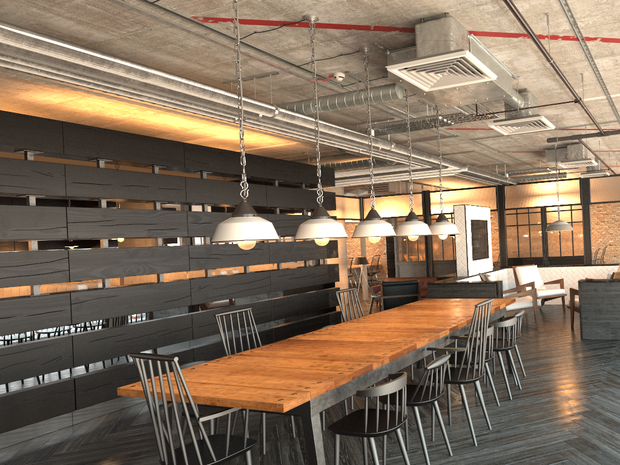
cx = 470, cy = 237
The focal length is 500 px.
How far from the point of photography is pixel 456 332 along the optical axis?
4291mm

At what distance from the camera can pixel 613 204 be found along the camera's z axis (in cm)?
1558

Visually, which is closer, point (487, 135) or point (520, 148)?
point (487, 135)

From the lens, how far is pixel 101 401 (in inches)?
186

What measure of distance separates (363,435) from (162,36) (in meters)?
3.20

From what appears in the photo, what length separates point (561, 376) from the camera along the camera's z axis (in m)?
5.32

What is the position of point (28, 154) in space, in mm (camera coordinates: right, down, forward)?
(-3842, -721, 4380)

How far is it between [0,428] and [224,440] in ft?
8.91

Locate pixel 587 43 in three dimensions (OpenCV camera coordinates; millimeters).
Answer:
(983, -1638, 4246)

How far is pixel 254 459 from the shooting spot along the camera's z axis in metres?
3.61

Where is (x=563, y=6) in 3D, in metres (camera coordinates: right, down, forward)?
(0.66, -1.62, 3.53)

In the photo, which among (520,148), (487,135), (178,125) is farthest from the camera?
(520,148)

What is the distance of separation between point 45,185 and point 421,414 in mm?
3831

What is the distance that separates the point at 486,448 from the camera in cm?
359

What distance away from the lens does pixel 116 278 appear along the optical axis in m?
9.50

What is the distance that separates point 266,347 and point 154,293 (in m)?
2.41

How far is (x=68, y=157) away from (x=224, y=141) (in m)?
2.77

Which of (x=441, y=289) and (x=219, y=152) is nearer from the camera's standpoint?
(x=219, y=152)

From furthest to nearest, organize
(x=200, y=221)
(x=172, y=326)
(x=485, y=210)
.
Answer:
(x=485, y=210), (x=200, y=221), (x=172, y=326)

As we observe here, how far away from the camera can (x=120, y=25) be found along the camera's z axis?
3.49 m

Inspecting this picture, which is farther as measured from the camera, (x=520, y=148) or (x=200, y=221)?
(x=520, y=148)

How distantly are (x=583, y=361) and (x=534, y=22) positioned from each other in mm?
3811

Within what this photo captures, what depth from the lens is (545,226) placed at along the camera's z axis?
1260cm
